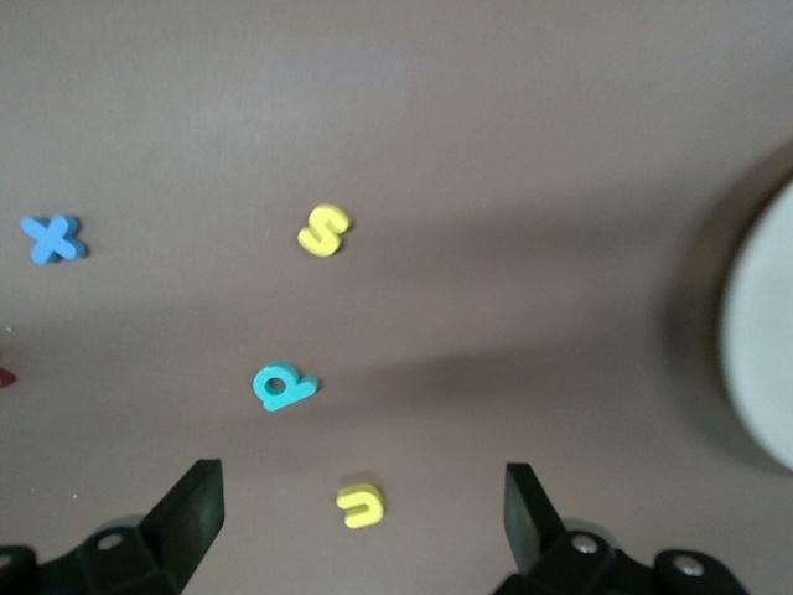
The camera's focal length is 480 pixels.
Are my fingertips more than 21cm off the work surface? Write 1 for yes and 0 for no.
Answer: 0
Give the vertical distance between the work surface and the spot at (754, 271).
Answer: 1.8cm
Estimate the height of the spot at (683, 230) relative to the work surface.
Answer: 0.0cm
